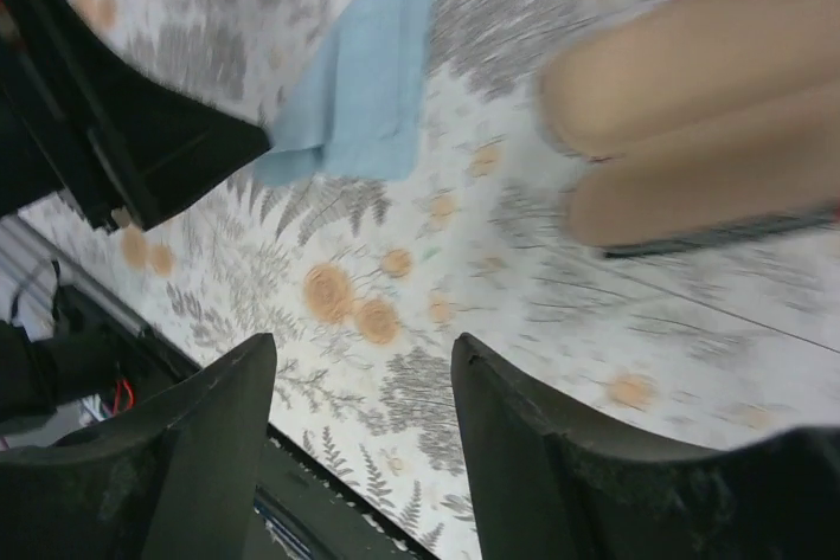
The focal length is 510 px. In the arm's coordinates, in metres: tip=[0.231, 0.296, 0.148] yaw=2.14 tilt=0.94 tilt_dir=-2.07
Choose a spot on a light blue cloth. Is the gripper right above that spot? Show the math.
Light blue cloth: pixel (342, 133)
Spot straight below the gripper: (515, 294)
Error right in the picture ≈ -0.107 m
Error up in the picture ≈ 0.094 m
Picture right, in the arm's axes = (cos(yaw), sin(yaw)) = (cos(2.14), sin(2.14)) = (-0.539, 0.842)
Picture up, in the arm's axes = (-sin(yaw), cos(yaw)) = (-0.842, -0.539)
Move = error right · picture right + error up · picture up = -0.107 · (-0.539, 0.842) + 0.094 · (-0.842, -0.539) = (-0.021, -0.141) m
Target = tip + move = (0.231, 0.296) + (-0.021, -0.141) = (0.210, 0.155) m
Length of the move = √((-0.021)² + (-0.141)²) = 0.143 m
Lined up (within 0.02 m)? 0.143 ≥ 0.02, so no
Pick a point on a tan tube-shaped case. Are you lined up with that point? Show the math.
Tan tube-shaped case: pixel (723, 51)
Spot straight below the gripper: (515, 294)
Error right in the picture ≈ 0.086 m
Error up in the picture ≈ 0.106 m
Picture right, in the arm's axes = (cos(yaw), sin(yaw)) = (cos(2.14), sin(2.14)) = (-0.539, 0.842)
Picture up, in the arm's axes = (-sin(yaw), cos(yaw)) = (-0.842, -0.539)
Move = error right · picture right + error up · picture up = 0.086 · (-0.539, 0.842) + 0.106 · (-0.842, -0.539) = (-0.136, 0.015) m
Target = tip + move = (0.231, 0.296) + (-0.136, 0.015) = (0.095, 0.311) m
Length of the move = √((-0.136)² + 0.015²) = 0.137 m
Lined up (within 0.02 m)? 0.137 ≥ 0.02, so no
